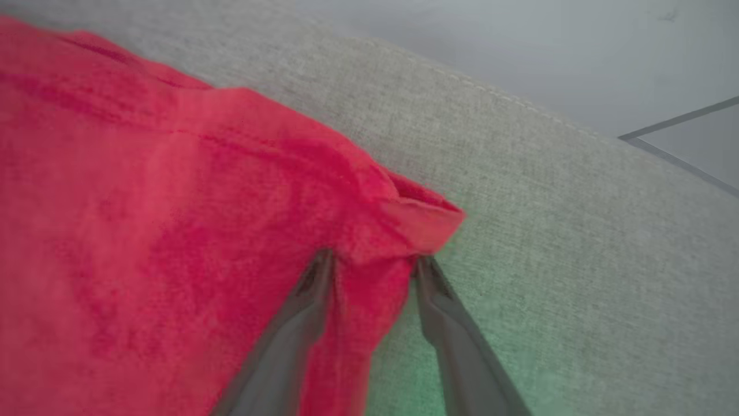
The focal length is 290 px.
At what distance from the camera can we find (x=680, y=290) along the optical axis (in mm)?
125

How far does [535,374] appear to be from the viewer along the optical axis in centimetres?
10.9

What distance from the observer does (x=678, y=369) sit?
119 mm

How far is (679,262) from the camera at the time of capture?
12.6 centimetres

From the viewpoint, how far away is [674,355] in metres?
0.12
